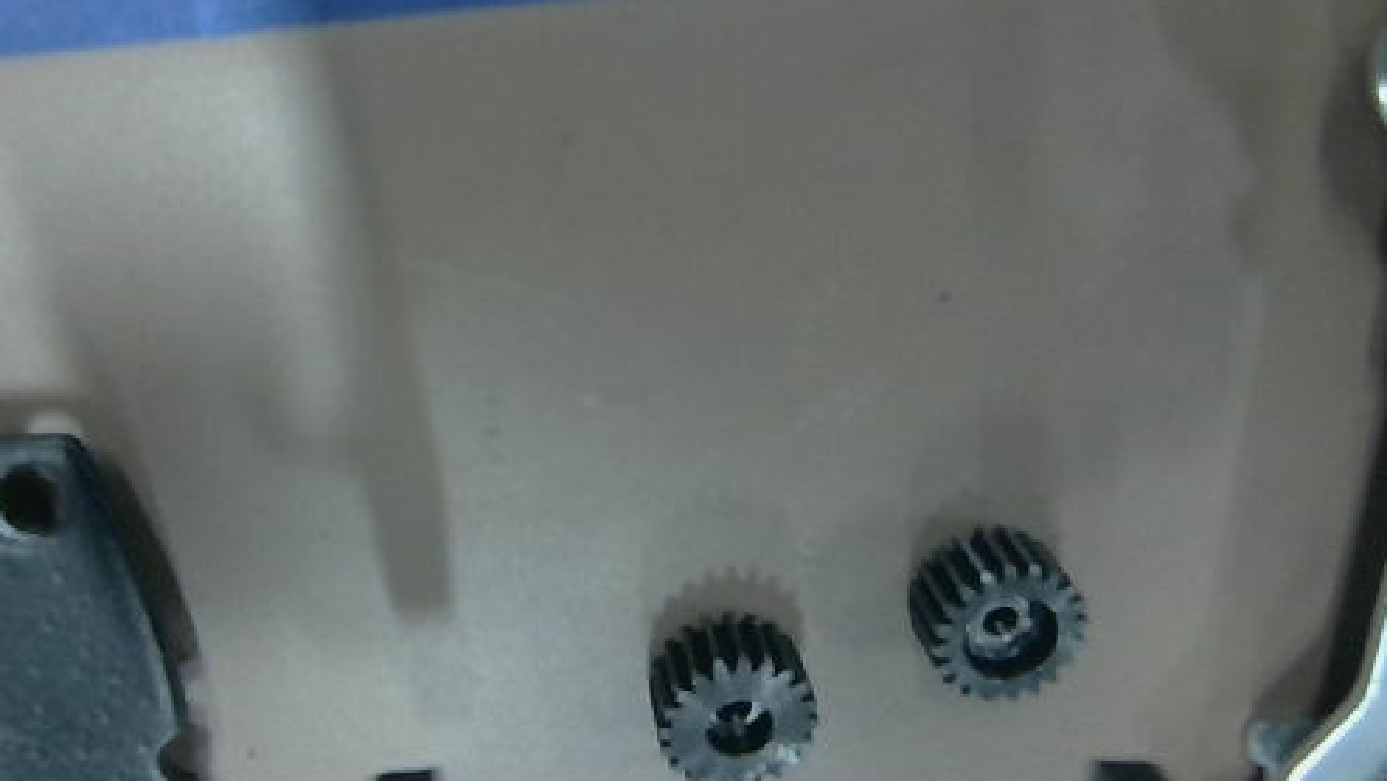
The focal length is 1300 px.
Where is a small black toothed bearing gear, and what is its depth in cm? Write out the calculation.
Pixel: (998, 611)
Endpoints: (949, 542), (1044, 685)
Apparent size = √((1044 − 949)² + (685 − 542)²) = 172 px
Real size ≈ 2.3 cm
Depth = focal length × real size ÷ apparent size = 1300 × 2.3 ÷ 172 = 17.4 cm
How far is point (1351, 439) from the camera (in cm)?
17.7
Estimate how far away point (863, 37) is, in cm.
14.8
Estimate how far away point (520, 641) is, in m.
0.172
